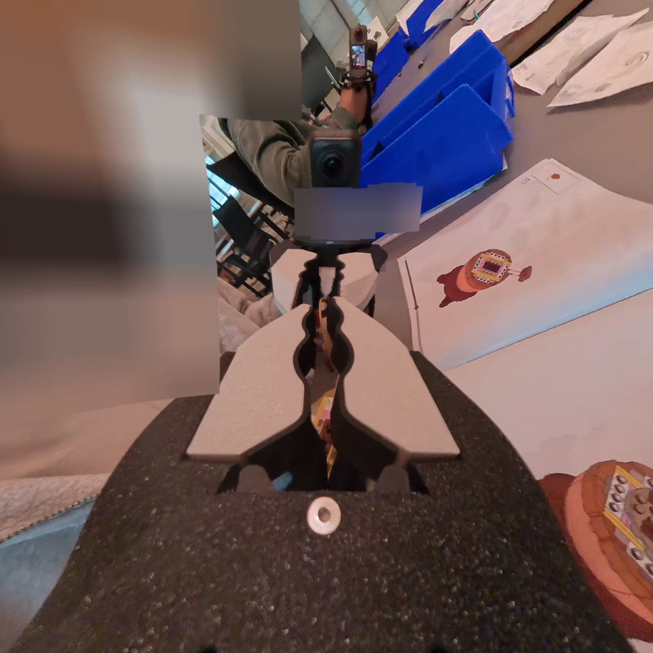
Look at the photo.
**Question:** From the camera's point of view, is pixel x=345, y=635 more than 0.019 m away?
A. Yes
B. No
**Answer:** A. Yes

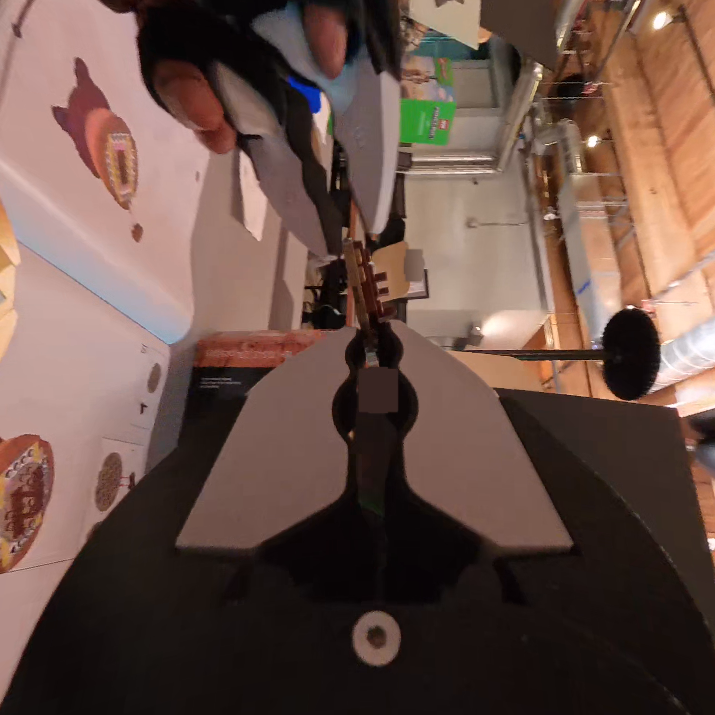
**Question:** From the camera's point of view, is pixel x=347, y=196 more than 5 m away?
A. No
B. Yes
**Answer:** A. No

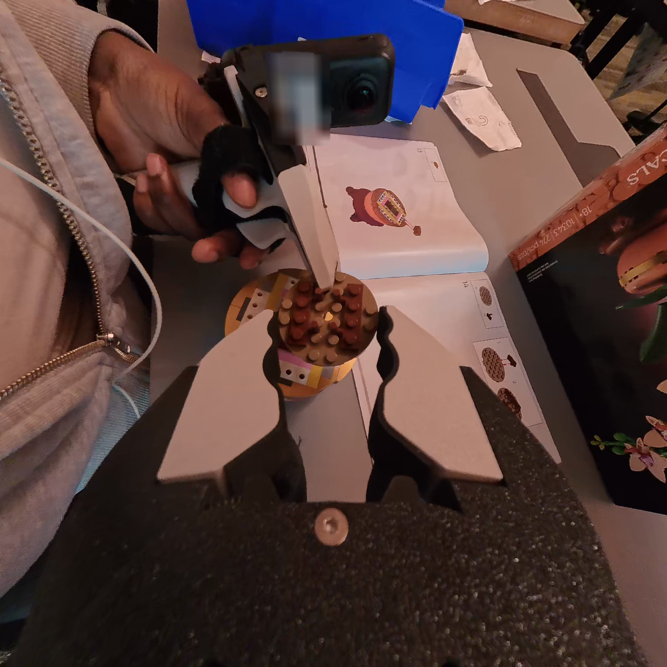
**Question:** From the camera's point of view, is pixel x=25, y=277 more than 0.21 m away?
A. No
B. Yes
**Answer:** A. No

